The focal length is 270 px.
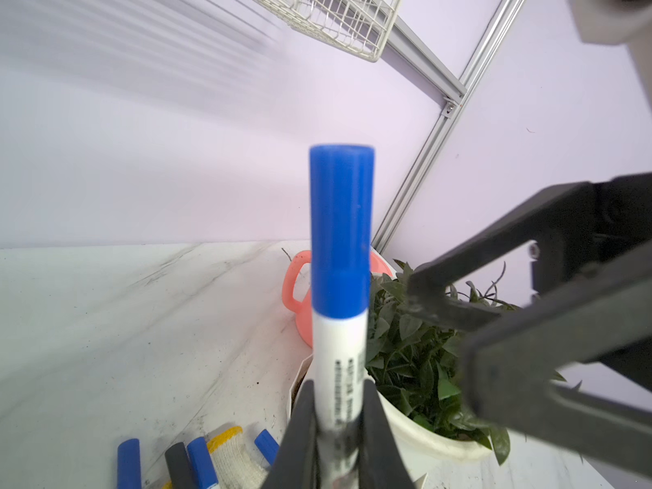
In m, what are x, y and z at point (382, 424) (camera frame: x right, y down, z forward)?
(0.013, 0.039, 0.064)

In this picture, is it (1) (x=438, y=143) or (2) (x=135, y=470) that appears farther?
(1) (x=438, y=143)

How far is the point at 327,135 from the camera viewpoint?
18.21 inches

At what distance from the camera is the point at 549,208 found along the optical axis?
98 mm

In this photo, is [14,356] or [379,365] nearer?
[379,365]

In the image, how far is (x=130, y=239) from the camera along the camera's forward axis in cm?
38.0

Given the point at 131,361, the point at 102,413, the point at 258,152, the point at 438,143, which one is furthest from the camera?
the point at 438,143

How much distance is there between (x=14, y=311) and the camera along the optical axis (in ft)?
0.875

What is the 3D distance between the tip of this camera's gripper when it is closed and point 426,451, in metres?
0.116

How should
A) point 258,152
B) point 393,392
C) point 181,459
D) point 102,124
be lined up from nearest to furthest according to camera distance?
point 393,392
point 181,459
point 102,124
point 258,152

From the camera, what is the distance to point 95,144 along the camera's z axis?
30.3cm

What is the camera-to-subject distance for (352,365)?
0.064 meters

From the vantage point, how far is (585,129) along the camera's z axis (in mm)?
437

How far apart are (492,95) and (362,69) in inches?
12.21

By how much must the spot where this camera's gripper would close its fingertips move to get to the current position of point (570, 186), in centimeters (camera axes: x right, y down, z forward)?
(9.0, -7.1, 0.6)

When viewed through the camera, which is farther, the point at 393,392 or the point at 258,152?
the point at 258,152

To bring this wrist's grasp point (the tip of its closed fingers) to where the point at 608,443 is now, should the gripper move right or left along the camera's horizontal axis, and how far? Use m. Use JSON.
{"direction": "right", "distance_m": 0.050}

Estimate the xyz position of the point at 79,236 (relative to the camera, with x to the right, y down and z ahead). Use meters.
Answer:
(-0.291, -0.009, 0.344)

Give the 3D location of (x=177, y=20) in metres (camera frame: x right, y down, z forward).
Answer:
(-0.146, -0.208, 0.278)

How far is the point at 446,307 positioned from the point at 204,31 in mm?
347

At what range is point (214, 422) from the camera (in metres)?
0.259

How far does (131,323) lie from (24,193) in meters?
0.160

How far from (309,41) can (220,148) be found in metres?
0.176

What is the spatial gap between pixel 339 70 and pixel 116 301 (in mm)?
398

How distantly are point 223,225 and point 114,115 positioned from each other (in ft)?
0.625

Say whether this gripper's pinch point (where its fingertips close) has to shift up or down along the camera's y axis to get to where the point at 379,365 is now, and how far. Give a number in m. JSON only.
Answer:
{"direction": "down", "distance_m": 0.029}

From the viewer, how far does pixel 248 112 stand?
37.0 centimetres
